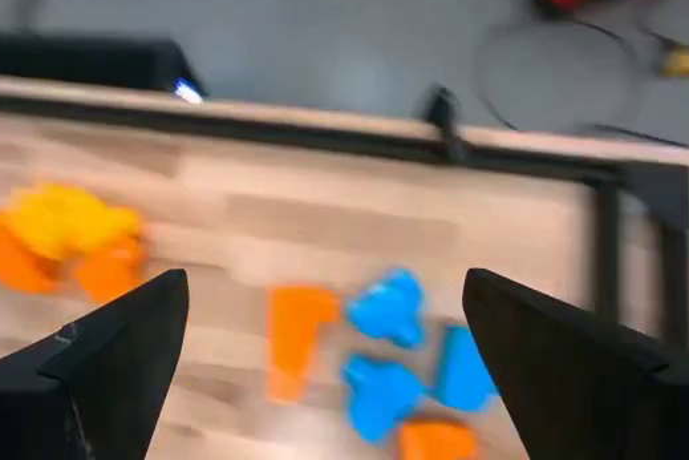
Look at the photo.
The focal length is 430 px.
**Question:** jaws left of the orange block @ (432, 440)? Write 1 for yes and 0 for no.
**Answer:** 1

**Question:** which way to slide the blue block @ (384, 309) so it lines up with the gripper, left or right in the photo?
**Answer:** left

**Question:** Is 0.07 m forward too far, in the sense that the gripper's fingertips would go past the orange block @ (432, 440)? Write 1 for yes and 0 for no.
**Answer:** 0

